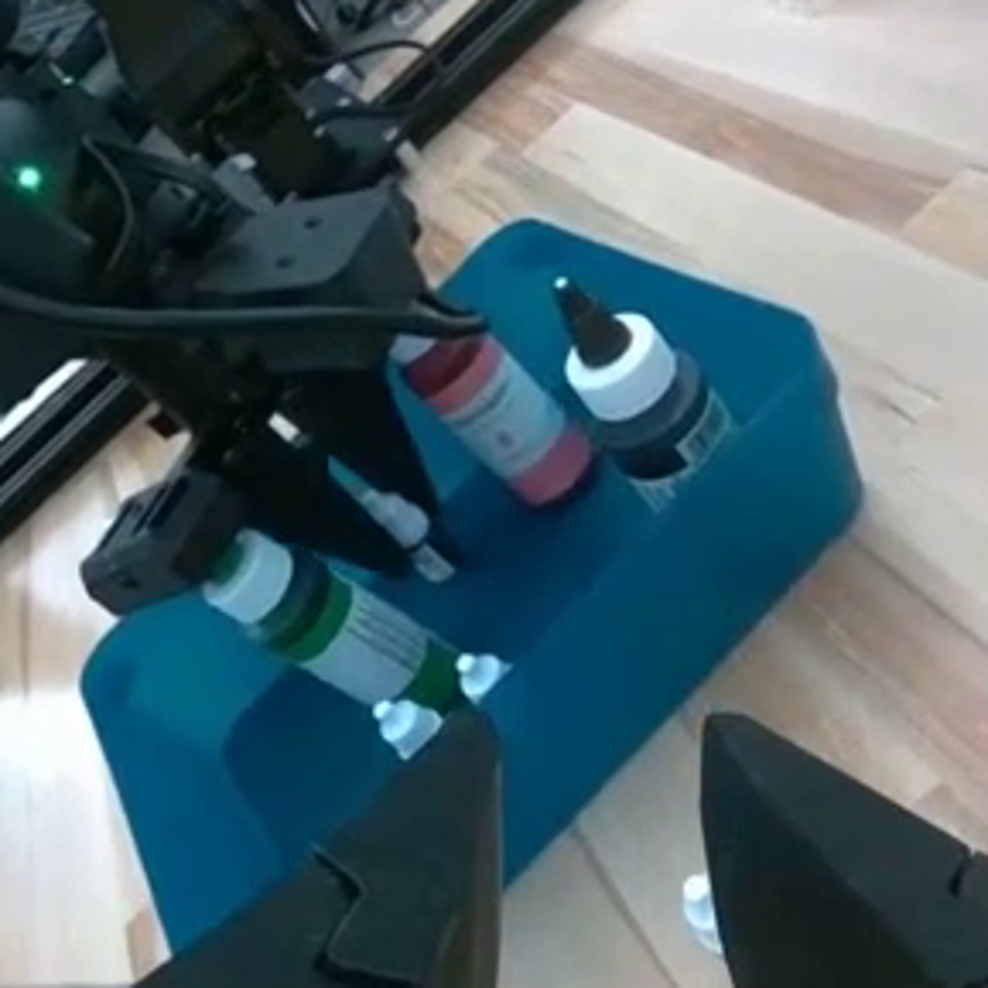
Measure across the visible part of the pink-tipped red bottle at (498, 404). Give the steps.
Physical span ~ 3.4 cm
Opposite edges: (461, 441), (528, 377)
Apparent span = sqrt((528 - 461)**2 + (441 - 377)**2) = 93 px
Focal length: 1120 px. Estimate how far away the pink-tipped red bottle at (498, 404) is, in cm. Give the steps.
Distance = focal length * physical span / apparent span = 1120 * 3.4 / 93 = 40.9 cm
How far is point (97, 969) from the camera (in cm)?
43.3
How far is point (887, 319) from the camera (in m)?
0.390
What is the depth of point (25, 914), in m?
0.481
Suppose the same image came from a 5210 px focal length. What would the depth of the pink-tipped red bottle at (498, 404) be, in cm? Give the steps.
Distance = focal length * physical span / apparent span = 5210 * 3.4 / 93 = 190.5 cm
